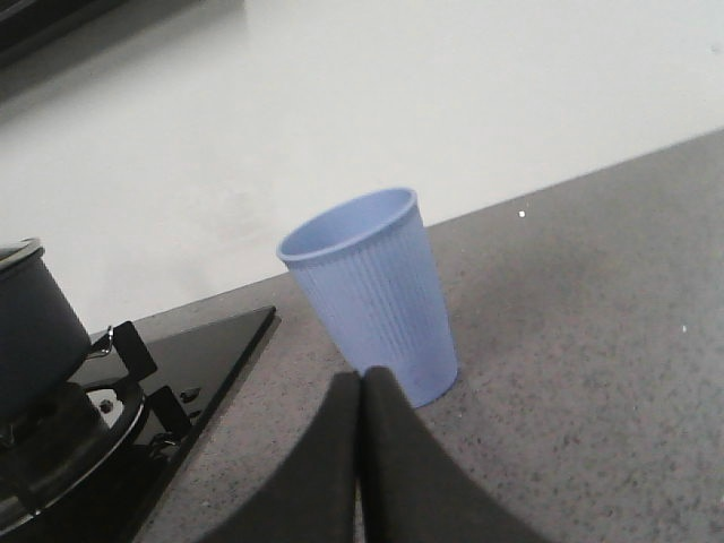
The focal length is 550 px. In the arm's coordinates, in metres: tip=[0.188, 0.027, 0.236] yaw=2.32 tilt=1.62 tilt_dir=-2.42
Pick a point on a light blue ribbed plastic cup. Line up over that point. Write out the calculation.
Light blue ribbed plastic cup: at (360, 260)
Going straight down, the gripper lands: below the picture
Offset right in the picture: about -0.007 m
Offset up in the picture: about 0.145 m
Picture right, in the arm's axes = (cos(yaw), sin(yaw)) = (cos(2.32), sin(2.32)) = (-0.681, 0.732)
Picture up, in the arm's axes = (-sin(yaw), cos(yaw)) = (-0.732, -0.681)
Move = offset right * picture right + offset up * picture up = -0.007 * (-0.681, 0.732) + 0.145 * (-0.732, -0.681) = (-0.101, -0.104) m
Goal = tip + move = (0.188, 0.027) + (-0.101, -0.104) = (0.087, -0.077) m
Length of the move = sqrt((-0.101)^2 + (-0.104)^2) = 0.145 m
Lined up before the move (within 0.02 m)? 0.145 >= 0.02, so no
